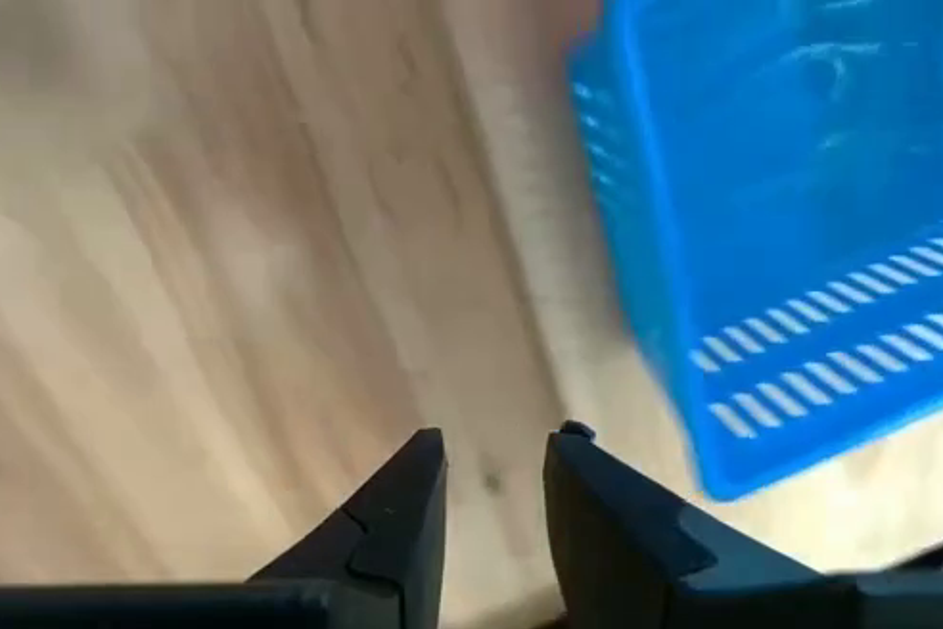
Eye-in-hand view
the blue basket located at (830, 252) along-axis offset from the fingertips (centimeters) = 14.9
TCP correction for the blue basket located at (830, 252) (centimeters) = right: 14.6 and up: 0.5
